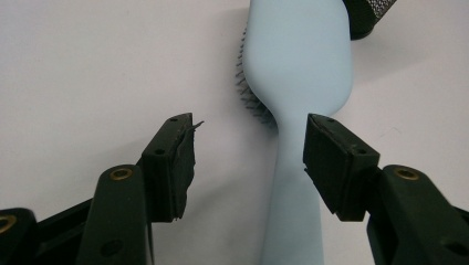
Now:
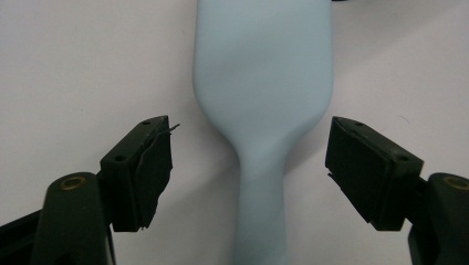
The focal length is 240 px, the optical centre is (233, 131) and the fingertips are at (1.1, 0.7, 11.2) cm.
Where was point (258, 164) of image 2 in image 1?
[297, 126]
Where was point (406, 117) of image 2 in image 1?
[398, 129]
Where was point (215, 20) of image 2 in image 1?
[263, 13]
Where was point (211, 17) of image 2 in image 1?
[261, 11]
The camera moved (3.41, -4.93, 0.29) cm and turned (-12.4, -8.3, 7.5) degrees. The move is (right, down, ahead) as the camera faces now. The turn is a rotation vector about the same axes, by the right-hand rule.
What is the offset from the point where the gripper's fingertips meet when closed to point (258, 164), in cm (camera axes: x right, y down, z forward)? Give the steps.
Same point in image 1: (297, 126)
Lens distortion: small
Without the rotation = (297, 126) rotated by (12.4, 8.3, -7.5) degrees = (334, 60)
Shift in y = 60 - 164 = -104 px
Pixels from centre = 60 - 131 = -71 px
Depth = (focal length × move down - pixels from centre × move ahead) / shift = (240 × (-4.93) - (-71) × 0.29) / (-104) = (-1183.2 - (-20.59)) / (-104) = -1162.61 / (-104) = 11.2 cm
Right of the camera = (x - centre x) × depth / focal length = (258 - 233) × 11.2 / 240 = 1.2 cm
Down from the camera = (y - centre y) × depth / focal length = (164 - 131) × 11.2 / 240 = 1.5 cm
Offset = (right, down, depth) - fingertips = (1.2, 1.5, 11.2) - (1.1, 0.7, 11.2) = (0.1, 0.8, 0.0) cm
Between the fingers? yes
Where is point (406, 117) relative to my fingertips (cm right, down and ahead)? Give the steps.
Same point in image 1: (398, 129)
Lens distortion: small
Without the rotation = (398, 129) rotated by (12.4, 8.3, -7.5) degrees = (458, 44)
Shift in y = 44 - 117 = -73 px
Pixels from centre = 44 - 131 = -87 px
Depth = (focal length × move down - pixels from centre × move ahead) / shift = (240 × (-4.93) - (-87) × 0.29) / (-73) = (-1183.2 - (-25.23)) / (-73) = -1157.97 / (-73) = 15.9 cm
Right of the camera = (x - centre x) × depth / focal length = (406 - 233) × 15.9 / 240 = 11.5 cm
Down from the camera = (y - centre y) × depth / focal length = (117 - 131) × 15.9 / 240 = -0.9 cm
Offset = (right, down, depth) - fingertips = (11.5, -0.9, 15.9) - (1.1, 0.7, 11.2) = (10.4, -1.6, 4.7) cm
Between the fingers? no
